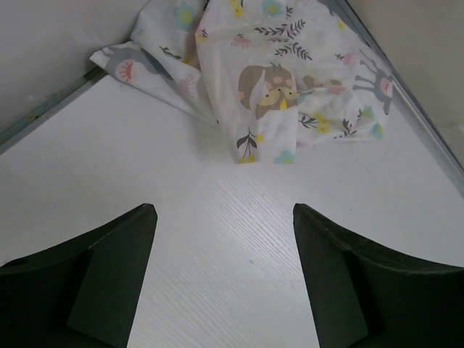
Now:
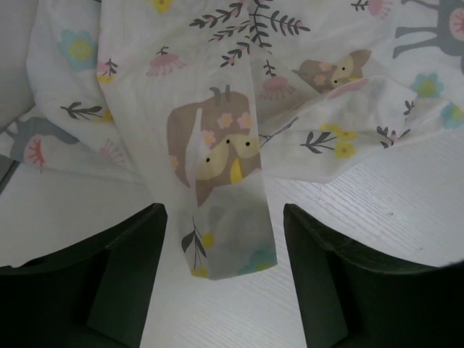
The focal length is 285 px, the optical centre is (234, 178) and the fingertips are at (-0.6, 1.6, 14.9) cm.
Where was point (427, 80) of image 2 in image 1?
[367, 109]
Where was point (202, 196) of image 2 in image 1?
[260, 114]
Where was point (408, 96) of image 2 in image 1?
[361, 106]
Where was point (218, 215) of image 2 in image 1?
[268, 125]
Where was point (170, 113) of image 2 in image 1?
[245, 67]
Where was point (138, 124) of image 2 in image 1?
[219, 69]
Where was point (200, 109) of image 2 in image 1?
[264, 70]
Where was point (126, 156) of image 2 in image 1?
[196, 90]
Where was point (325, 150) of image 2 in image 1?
[312, 127]
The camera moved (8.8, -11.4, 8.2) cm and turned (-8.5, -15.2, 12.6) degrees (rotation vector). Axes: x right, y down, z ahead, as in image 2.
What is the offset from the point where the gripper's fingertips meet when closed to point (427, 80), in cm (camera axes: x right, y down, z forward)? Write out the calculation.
In image 1: (367, 109)
Lens distortion: small
Without the rotation = (367, 109) rotated by (8.5, 15.2, -12.6) degrees = (457, 0)
Shift in y = 0 - 80 = -80 px
Pixels from centre = 0 - 178 = -178 px
Depth = (focal length * move down - pixels from centre * move ahead) / shift = (285 * (-11.4) - (-178) * 8.2) / (-80) = (-3249 - (-1459.6)) / (-80) = -1789.4 / (-80) = 22.4 cm
Right of the camera ~ 15.4 cm
Down from the camera ~ -7.8 cm
Offset = (right, down, depth) - fingertips = (15.4, -7.8, 22.4) - (-0.6, 1.6, 14.9) = (16.0, -9.4, 7.5) cm
Between the fingers? no
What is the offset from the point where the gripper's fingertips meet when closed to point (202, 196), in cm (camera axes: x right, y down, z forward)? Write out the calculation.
In image 1: (260, 114)
Lens distortion: small
Without the rotation = (260, 114) rotated by (8.5, 15.2, -12.6) degrees = (321, 49)
Shift in y = 49 - 196 = -147 px
Pixels from centre = 49 - 178 = -129 px
Depth = (focal length * move down - pixels from centre * move ahead) / shift = (285 * (-11.4) - (-129) * 8.2) / (-147) = (-3249 - (-1057.8)) / (-147) = -2191.2 / (-147) = 14.9 cm
Right of the camera = (x - centre x) * depth / focal length = (202 - 234) * 14.9 / 285 = -1.7 cm
Down from the camera = (y - centre y) * depth / focal length = (196 - 178) * 14.9 / 285 = 0.9 cm
Offset = (right, down, depth) - fingertips = (-1.7, 0.9, 14.9) - (-0.6, 1.6, 14.9) = (-1.1, -0.7, 0.0) cm
Between the fingers? yes
